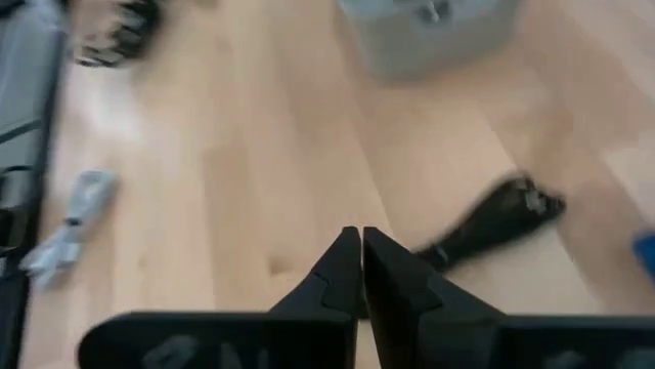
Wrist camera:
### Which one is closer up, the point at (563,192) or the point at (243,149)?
The point at (563,192).

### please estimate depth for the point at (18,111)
40.9 centimetres.

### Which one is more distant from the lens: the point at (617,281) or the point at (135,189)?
The point at (135,189).

